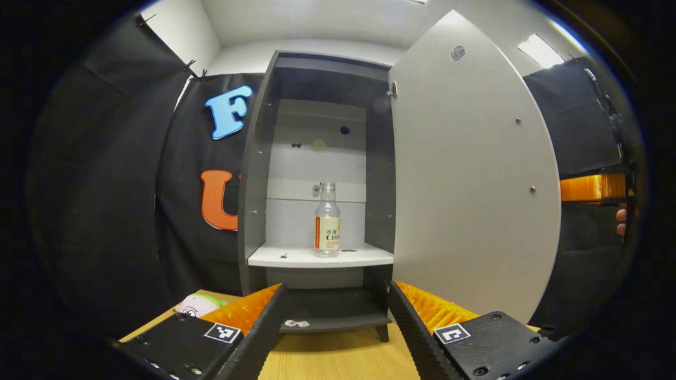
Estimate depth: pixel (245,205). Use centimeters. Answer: Roughly 36.8 centimeters.
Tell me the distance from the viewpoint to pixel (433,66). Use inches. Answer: The depth is 12.1 inches.
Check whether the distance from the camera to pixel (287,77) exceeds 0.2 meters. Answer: yes
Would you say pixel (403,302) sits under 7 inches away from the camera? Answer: yes
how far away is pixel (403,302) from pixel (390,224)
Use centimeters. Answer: Just about 39.6 centimeters.
